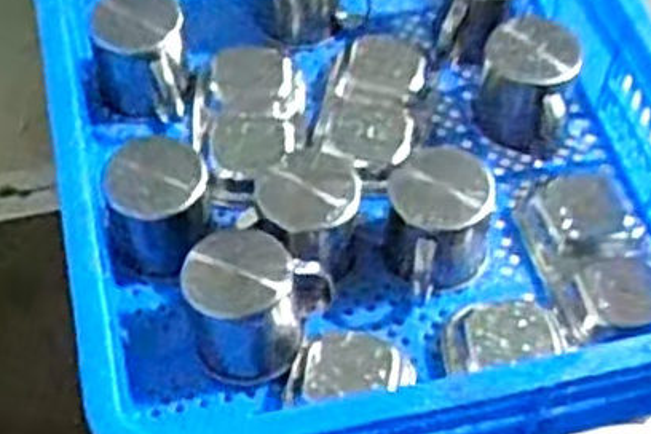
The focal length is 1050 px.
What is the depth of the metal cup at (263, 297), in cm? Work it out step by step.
Opposite edges: (254, 228), (254, 385)
Physical size ≈ 9.8 cm
Size in pixels = 385 - 228 = 157 px
Distance from the camera = focal length * physical size / size in pixels = 1050 * 9.8 / 157 = 65.5 cm
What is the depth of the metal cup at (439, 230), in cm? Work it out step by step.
Opposite edges: (439, 145), (439, 291)
Physical size ≈ 9.5 cm
Size in pixels = 291 - 145 = 146 px
Distance from the camera = focal length * physical size / size in pixels = 1050 * 9.5 / 146 = 68.3 cm
